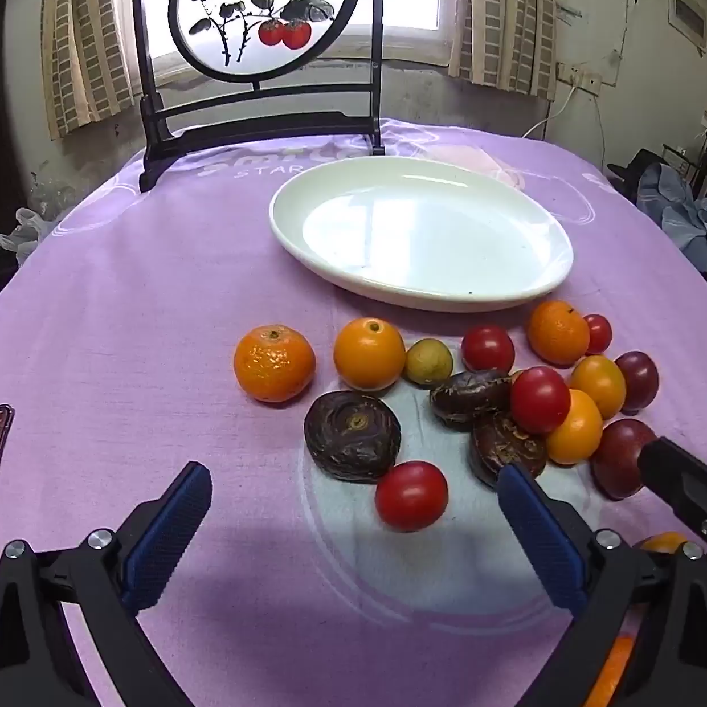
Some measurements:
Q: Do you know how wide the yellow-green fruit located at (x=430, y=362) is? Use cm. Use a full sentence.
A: To grasp the yellow-green fruit located at (x=430, y=362), the gripper must open about 2.6 cm.
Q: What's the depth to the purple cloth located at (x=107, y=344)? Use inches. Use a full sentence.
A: The estimated depth of the purple cloth located at (x=107, y=344) from the camera is 8.3 in.
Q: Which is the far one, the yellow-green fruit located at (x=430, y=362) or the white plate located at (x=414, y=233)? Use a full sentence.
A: Of the yellow-green fruit located at (x=430, y=362) and the white plate located at (x=414, y=233), the camera is farther from the white plate.
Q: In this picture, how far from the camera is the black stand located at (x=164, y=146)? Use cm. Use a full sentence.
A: The depth of the black stand located at (x=164, y=146) is 41.4 cm.
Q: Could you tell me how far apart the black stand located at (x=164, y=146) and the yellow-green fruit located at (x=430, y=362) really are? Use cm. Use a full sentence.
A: In the real scene, the black stand located at (x=164, y=146) and the yellow-green fruit located at (x=430, y=362) are separated by 54.2 cm, point to point.
